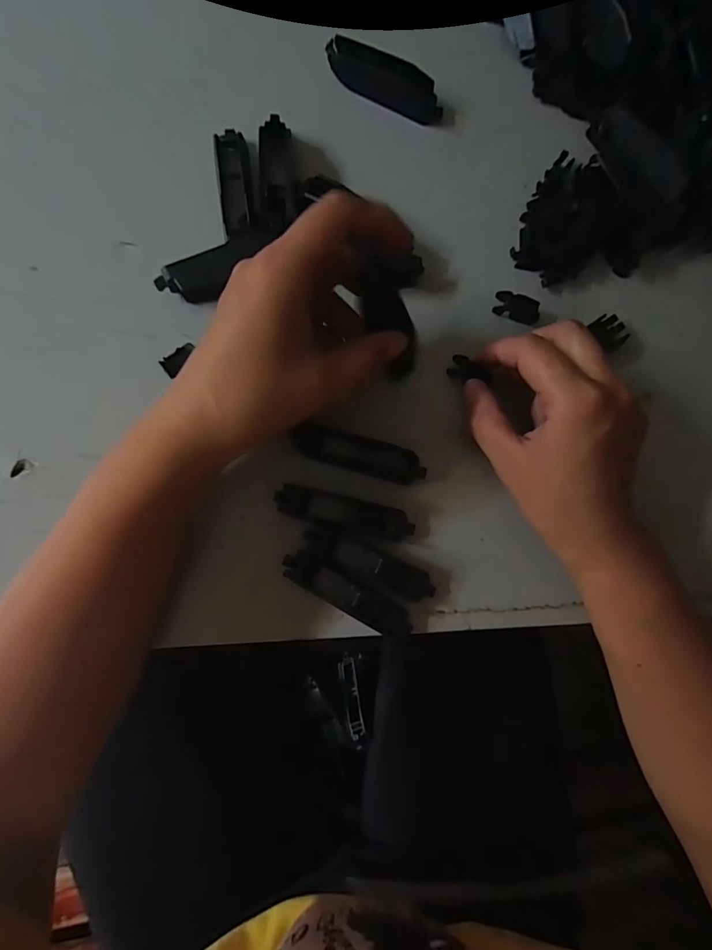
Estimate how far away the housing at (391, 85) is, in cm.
27.8
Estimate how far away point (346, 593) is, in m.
0.23
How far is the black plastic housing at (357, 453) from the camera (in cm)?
25.0
